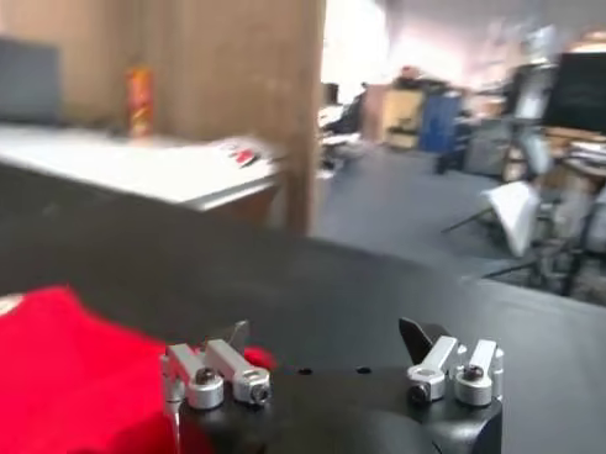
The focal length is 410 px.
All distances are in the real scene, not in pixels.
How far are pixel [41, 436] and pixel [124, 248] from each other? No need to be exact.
Estimated: 29 cm.
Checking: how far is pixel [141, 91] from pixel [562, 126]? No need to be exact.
Best guess: 177 cm.
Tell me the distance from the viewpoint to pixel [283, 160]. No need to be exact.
Somewhere near 115 cm.
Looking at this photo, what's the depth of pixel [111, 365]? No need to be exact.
Estimated at 28 cm.
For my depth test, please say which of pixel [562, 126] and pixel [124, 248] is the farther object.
Pixel [562, 126] lies farther out.
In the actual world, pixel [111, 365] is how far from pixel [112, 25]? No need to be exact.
That's roughly 183 cm.
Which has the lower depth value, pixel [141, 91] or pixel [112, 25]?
Pixel [141, 91], by the look of it.
